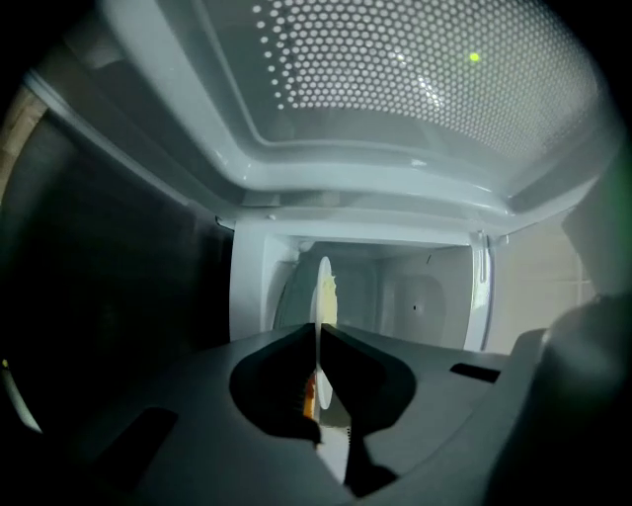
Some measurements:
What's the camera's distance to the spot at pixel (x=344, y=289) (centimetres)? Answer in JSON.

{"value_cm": 31.8}

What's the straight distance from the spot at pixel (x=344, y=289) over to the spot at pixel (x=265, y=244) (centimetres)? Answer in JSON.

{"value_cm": 25.0}

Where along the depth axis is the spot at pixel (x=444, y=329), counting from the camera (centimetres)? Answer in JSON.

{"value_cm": 11.8}

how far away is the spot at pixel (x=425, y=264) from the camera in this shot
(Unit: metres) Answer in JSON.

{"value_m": 0.165}

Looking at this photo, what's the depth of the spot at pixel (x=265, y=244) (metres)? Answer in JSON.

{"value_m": 0.104}

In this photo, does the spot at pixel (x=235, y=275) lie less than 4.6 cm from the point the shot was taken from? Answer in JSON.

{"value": false}

